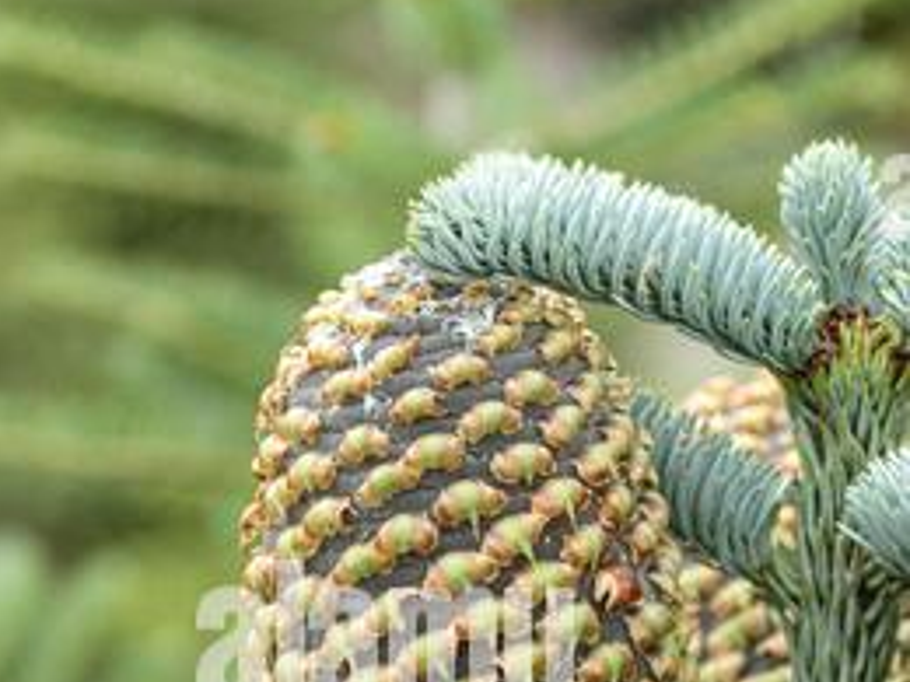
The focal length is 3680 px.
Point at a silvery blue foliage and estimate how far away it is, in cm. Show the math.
Position in the image: (621, 253)
Opposite edges: (425, 190), (820, 313)
Apparent size = sqrt((820 - 425)**2 + (313 - 190)**2) = 414 px
Actual size ~ 6.6 cm
Depth = focal length * actual size / apparent size = 3680 * 6.6 / 414 = 58.7 cm
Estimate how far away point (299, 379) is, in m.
0.602
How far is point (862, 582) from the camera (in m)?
0.608
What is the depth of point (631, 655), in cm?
59.7
